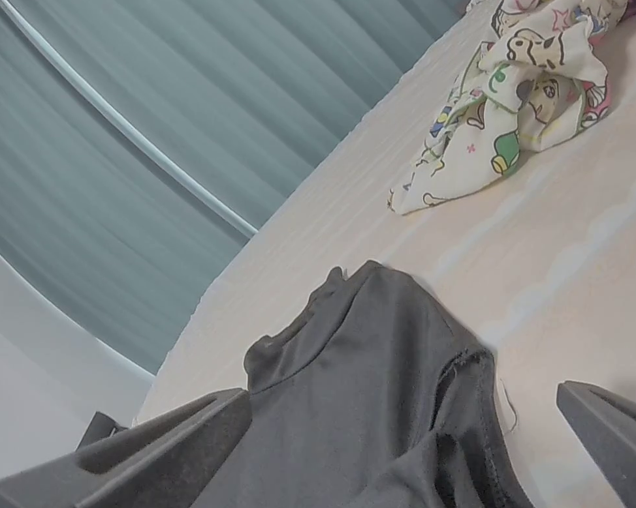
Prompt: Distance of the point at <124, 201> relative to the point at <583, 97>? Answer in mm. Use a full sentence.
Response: As the crow flies, the point at <583, 97> to the point at <124, 201> is 2025mm.

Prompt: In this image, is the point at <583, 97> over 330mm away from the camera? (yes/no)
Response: No

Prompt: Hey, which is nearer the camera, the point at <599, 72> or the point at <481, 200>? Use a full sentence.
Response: Looking at the point at <599, 72> and the point at <481, 200>, the camera sits closer to the point at <599, 72>.

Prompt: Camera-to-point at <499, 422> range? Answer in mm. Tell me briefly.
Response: The point at <499, 422> appears at a camera distance of 124mm.

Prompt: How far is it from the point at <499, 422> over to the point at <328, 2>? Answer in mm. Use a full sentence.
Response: In the real scene, the point at <499, 422> and the point at <328, 2> are separated by 1566mm, point to point.

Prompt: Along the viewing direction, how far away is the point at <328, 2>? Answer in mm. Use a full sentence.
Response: From the viewpoint of this photo, the point at <328, 2> is 1213mm away.

